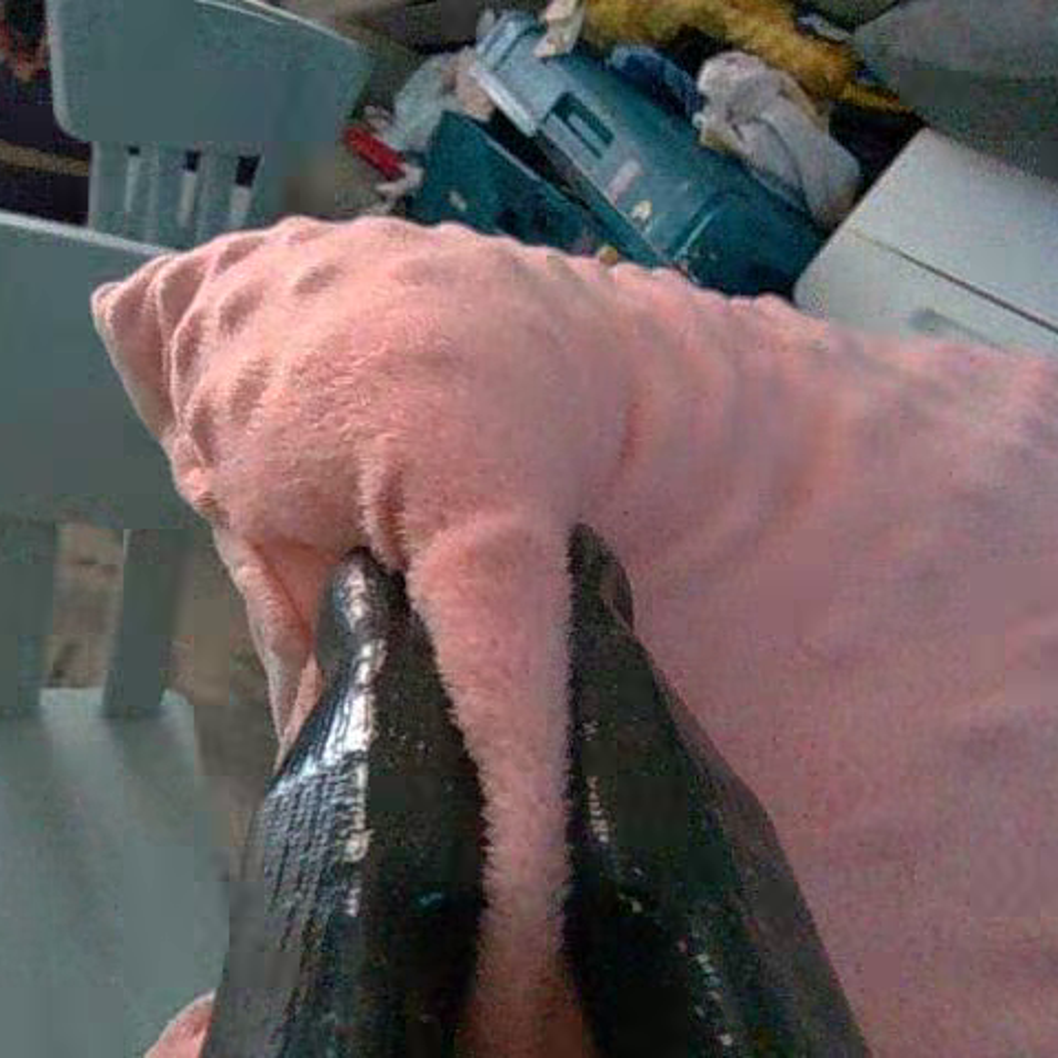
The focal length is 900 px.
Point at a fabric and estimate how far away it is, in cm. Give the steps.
Position in the image: (761, 120)
Endpoints: (754, 170), (806, 96)
Span in pixels = sqrt((806 - 754)^2 + (170 - 96)^2) = 90 px
Actual span ≈ 9.1 cm
Depth = focal length * actual span / span in pixels = 900 * 9.1 / 90 = 91.0 cm
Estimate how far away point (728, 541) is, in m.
0.121
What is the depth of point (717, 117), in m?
0.936
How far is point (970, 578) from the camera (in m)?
0.126
